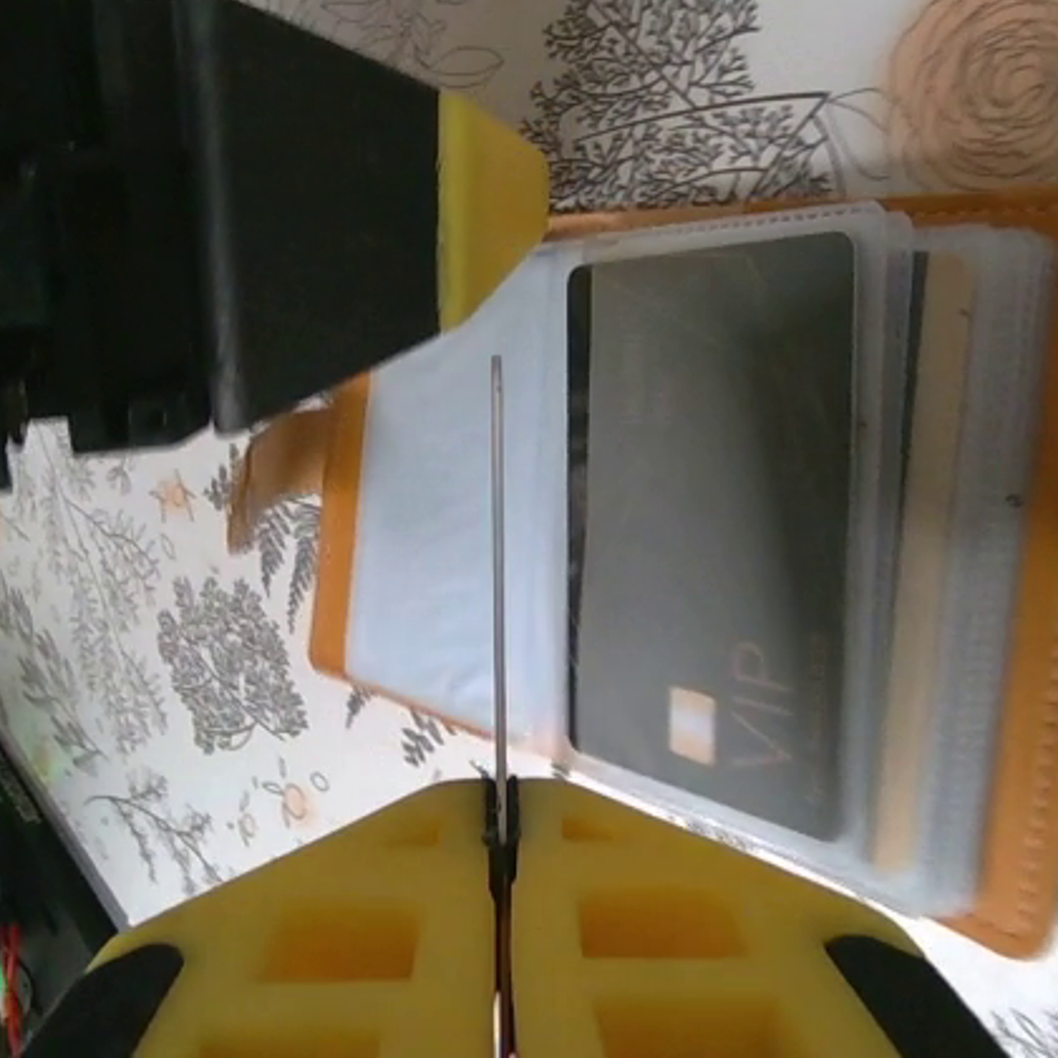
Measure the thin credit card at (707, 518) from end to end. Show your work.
Real span: about 8.5 cm
Edge pixels: (703, 795), (712, 251)
Apparent span = sqrt((712 - 703)^2 + (795 - 251)^2) = 544 px
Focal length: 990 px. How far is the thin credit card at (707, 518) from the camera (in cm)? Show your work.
Depth = focal length * real span / apparent span = 990 * 8.5 / 544 = 15.5 cm
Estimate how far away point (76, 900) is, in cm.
34.4
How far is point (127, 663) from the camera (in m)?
0.323
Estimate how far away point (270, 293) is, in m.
0.138
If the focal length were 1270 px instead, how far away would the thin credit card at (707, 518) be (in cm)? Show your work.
Depth = focal length * real span / apparent span = 1270 * 8.5 / 544 = 19.8 cm
